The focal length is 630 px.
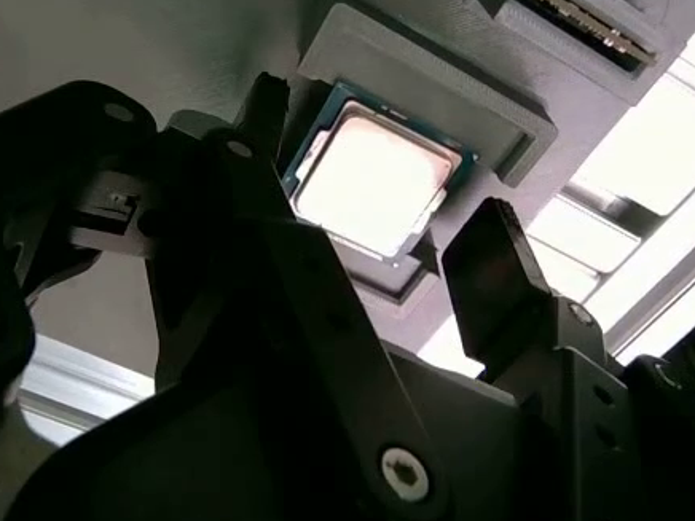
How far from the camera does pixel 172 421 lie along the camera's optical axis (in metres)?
0.068

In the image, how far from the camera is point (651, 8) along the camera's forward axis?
13.5 centimetres

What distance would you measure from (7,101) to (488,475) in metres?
0.137

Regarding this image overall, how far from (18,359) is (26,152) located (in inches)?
1.41

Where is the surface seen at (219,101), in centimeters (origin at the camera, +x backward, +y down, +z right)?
(-14.7, -3.8, -3.1)

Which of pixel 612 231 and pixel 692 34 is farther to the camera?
pixel 612 231

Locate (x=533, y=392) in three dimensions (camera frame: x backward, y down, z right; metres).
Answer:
(-0.104, 0.021, 0.030)

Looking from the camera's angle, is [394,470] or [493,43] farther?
[493,43]

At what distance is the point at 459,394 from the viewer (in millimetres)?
91

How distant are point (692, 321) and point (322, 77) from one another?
140 mm

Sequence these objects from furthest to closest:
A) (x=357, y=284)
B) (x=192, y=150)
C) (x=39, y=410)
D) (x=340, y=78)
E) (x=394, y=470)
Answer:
(x=39, y=410), (x=357, y=284), (x=340, y=78), (x=192, y=150), (x=394, y=470)

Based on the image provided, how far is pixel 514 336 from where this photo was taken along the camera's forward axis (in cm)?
12.7

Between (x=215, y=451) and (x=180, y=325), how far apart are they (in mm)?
41

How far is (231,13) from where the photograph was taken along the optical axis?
0.135 meters

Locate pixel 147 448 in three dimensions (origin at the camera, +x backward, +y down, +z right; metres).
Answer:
(-0.064, 0.019, -0.020)

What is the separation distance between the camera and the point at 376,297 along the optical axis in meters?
0.168

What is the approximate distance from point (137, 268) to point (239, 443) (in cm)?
11.9

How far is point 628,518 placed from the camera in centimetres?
7.6

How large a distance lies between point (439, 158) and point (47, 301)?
122 mm

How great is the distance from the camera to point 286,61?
0.465ft

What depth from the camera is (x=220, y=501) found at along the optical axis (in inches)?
2.48

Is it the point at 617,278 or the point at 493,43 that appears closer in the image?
the point at 493,43

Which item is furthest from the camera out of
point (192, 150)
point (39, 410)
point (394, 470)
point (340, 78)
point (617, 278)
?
point (39, 410)
